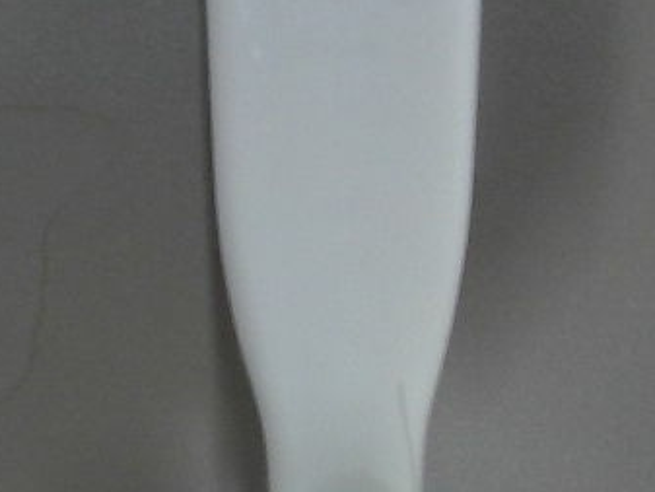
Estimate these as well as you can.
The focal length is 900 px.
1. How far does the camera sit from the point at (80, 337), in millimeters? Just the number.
196
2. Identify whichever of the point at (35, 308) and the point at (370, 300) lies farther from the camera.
point at (35, 308)
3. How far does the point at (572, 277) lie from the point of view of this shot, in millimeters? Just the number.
203
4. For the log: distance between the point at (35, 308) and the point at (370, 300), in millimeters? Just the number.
77
